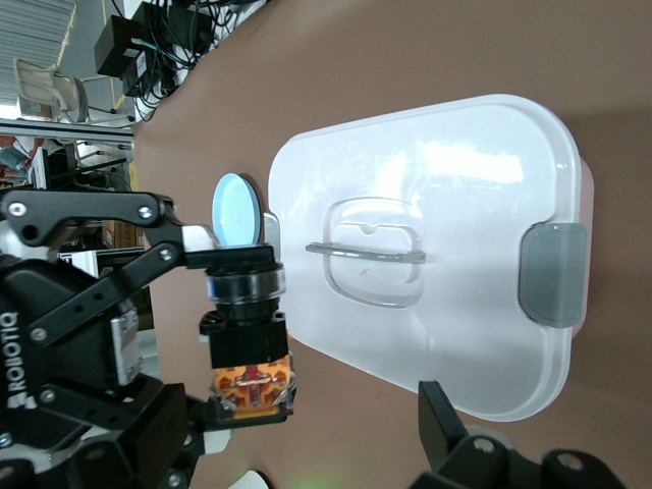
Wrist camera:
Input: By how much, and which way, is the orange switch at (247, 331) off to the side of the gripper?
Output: left by 0.025 meters
